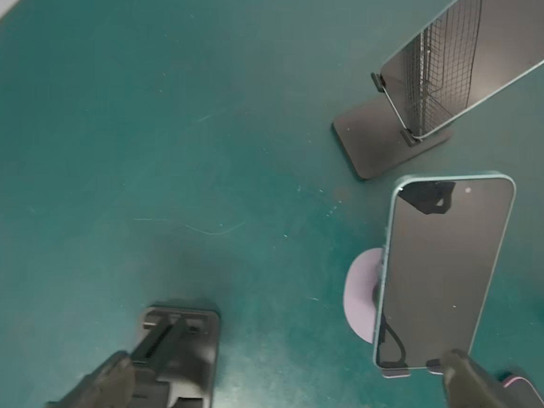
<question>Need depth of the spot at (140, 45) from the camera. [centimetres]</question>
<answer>about 35 centimetres</answer>
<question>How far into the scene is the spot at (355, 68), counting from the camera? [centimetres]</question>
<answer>about 35 centimetres</answer>
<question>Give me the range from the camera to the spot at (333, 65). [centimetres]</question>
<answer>about 35 centimetres</answer>
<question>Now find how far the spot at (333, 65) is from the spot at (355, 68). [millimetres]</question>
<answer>about 24 millimetres</answer>
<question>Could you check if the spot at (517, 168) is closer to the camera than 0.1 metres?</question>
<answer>no</answer>
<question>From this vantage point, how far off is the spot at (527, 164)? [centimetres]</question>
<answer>about 33 centimetres</answer>
